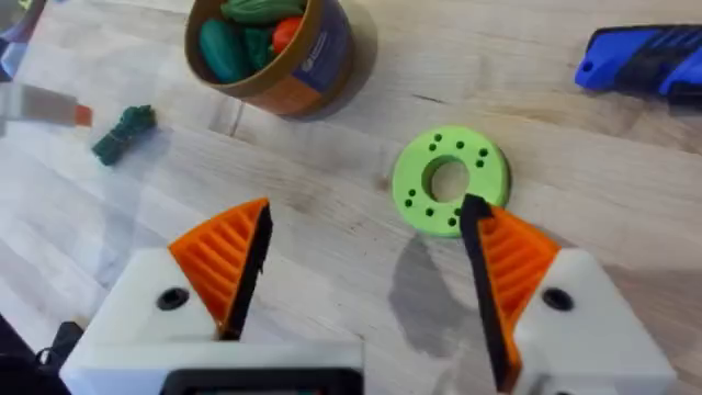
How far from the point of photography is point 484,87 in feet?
1.08

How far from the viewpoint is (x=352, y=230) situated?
359 mm

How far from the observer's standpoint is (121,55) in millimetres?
591

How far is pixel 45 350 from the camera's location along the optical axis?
0.52 m

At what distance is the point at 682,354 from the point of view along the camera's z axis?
0.24 meters

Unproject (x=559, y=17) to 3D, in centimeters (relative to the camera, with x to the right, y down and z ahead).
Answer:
(16.0, -13.7, 31.5)

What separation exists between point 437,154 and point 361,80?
0.395 ft

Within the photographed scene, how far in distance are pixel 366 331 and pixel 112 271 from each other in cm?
35.3

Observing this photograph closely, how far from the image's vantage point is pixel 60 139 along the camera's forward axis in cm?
61.9

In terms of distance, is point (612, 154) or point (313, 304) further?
point (313, 304)

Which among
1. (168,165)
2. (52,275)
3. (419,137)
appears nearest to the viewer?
(419,137)

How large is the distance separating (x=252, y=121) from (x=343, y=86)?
0.386 ft

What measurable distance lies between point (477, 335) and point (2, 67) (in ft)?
3.17

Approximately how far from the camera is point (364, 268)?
34.6cm

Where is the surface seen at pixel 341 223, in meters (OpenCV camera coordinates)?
(-0.013, 0.029, 0.365)

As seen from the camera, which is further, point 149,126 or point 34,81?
point 34,81

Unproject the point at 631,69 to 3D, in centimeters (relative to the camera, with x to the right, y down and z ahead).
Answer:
(17.3, -7.7, 25.2)

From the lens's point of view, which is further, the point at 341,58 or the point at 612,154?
the point at 341,58

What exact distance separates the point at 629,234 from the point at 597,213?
2.3 centimetres

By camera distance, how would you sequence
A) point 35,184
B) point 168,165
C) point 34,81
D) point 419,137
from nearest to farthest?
point 419,137
point 168,165
point 35,184
point 34,81

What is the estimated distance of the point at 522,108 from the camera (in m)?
0.31

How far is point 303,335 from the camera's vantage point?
360mm
